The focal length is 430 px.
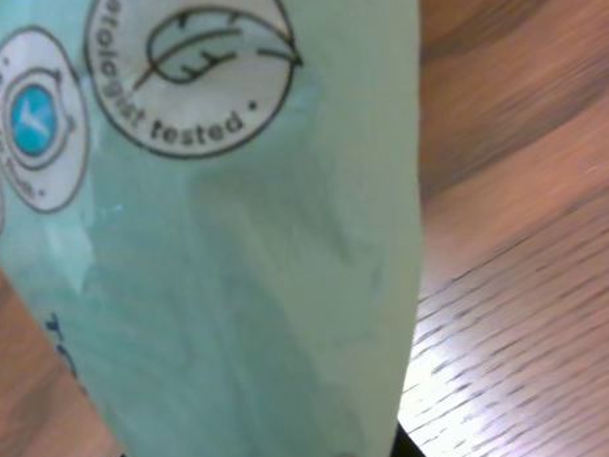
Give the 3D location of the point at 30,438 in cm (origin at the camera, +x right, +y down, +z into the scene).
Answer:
(-7.0, 5.3, 10.3)

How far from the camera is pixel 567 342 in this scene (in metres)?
0.10

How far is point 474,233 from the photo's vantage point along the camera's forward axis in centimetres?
8.8

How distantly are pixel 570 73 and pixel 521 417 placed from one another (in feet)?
0.26

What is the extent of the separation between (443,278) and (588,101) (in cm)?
4.2

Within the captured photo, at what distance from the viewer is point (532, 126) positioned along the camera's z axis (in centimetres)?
8.1

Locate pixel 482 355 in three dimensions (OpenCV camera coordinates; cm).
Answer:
(4.0, 2.9, 9.8)

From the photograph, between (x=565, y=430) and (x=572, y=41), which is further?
(x=565, y=430)

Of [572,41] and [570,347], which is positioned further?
[570,347]

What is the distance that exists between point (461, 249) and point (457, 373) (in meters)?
0.03

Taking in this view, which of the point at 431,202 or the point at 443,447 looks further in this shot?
the point at 443,447

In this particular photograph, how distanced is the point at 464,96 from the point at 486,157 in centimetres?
1.3

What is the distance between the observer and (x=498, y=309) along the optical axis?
94 millimetres

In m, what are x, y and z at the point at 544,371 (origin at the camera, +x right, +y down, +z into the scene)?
(0.055, 0.033, 0.100)

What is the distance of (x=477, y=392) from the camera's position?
0.10 meters

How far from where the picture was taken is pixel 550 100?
8.0cm

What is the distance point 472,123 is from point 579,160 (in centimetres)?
2.3

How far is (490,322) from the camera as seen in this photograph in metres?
0.10

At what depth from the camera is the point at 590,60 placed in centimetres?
7.8

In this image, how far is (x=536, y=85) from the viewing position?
3.10 inches
